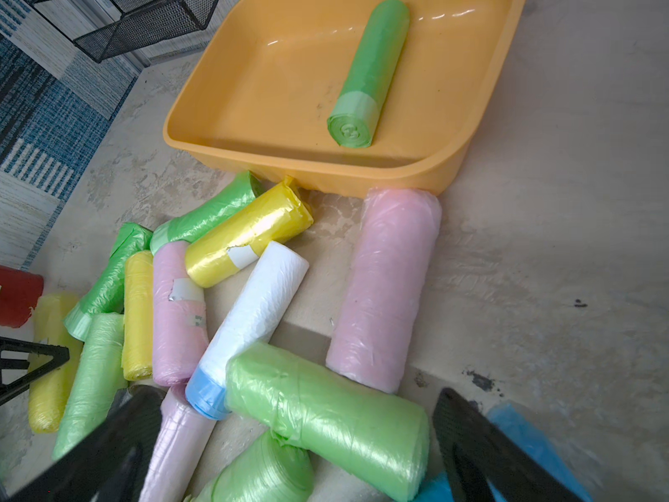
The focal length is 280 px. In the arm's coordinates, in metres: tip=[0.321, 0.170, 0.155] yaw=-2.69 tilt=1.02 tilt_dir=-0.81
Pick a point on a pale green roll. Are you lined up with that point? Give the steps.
Pale green roll: at (326, 417)
Going straight down, the gripper lands at: (368, 410)
Error right in the picture ~ -0.025 m
Error up in the picture ~ -0.004 m
Picture right, in the arm's axes = (cos(yaw), sin(yaw)) = (cos(-2.69), sin(-2.69)) = (-0.900, -0.436)
Picture up, in the arm's axes = (-sin(yaw), cos(yaw)) = (0.436, -0.900)
Move = error right * picture right + error up * picture up = -0.025 * (-0.900, -0.436) + (-0.004) * (0.436, -0.900) = (0.021, 0.015) m
Target = tip + move = (0.321, 0.170) + (0.021, 0.015) = (0.342, 0.185) m
Distance to move = sqrt(0.021**2 + 0.015**2) = 0.026 m
Lined up (within 0.02 m)? 0.026 >= 0.02, so no
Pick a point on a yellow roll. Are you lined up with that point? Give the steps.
Yellow roll: at (52, 313)
Going straight down, the gripper lands at: (368, 410)
Error right in the picture ~ -0.421 m
Error up in the picture ~ 0.103 m
Picture right, in the arm's axes = (cos(yaw), sin(yaw)) = (cos(-2.69), sin(-2.69)) = (-0.900, -0.436)
Picture up, in the arm's axes = (-sin(yaw), cos(yaw)) = (0.436, -0.900)
Move = error right * picture right + error up * picture up = -0.421 * (-0.900, -0.436) + 0.103 * (0.436, -0.900) = (0.424, 0.091) m
Target = tip + move = (0.321, 0.170) + (0.424, 0.091) = (0.745, 0.261) m
Distance to move = sqrt(0.424**2 + 0.091**2) = 0.434 m
Lined up (within 0.02 m)? 0.434 >= 0.02, so no
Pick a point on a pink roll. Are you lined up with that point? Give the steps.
Pink roll: at (382, 287)
Going straight down, the gripper lands at: (368, 410)
Error right in the picture ~ 0.018 m
Error up in the picture ~ 0.070 m
Picture right, in the arm's axes = (cos(yaw), sin(yaw)) = (cos(-2.69), sin(-2.69)) = (-0.900, -0.436)
Picture up, in the arm's axes = (-sin(yaw), cos(yaw)) = (0.436, -0.900)
Move = error right * picture right + error up * picture up = 0.018 * (-0.900, -0.436) + 0.070 * (0.436, -0.900) = (0.014, -0.071) m
Target = tip + move = (0.321, 0.170) + (0.014, -0.071) = (0.335, 0.099) m
Distance to move = sqrt(0.014**2 + (-0.071)**2) = 0.072 m
Lined up (within 0.02 m)? 0.072 >= 0.02, so no
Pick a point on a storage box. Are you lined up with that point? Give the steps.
Storage box: at (269, 87)
Going straight down, the gripper lands at: (368, 410)
Error right in the picture ~ -0.102 m
Error up in the picture ~ 0.372 m
Picture right, in the arm's axes = (cos(yaw), sin(yaw)) = (cos(-2.69), sin(-2.69)) = (-0.900, -0.436)
Picture up, in the arm's axes = (-sin(yaw), cos(yaw)) = (0.436, -0.900)
Move = error right * picture right + error up * picture up = -0.102 * (-0.900, -0.436) + 0.372 * (0.436, -0.900) = (0.254, -0.290) m
Target = tip + move = (0.321, 0.170) + (0.254, -0.290) = (0.575, -0.120) m
Distance to move = sqrt(0.254**2 + (-0.290)**2) = 0.386 m
Lined up (within 0.02 m)? 0.386 >= 0.02, so no
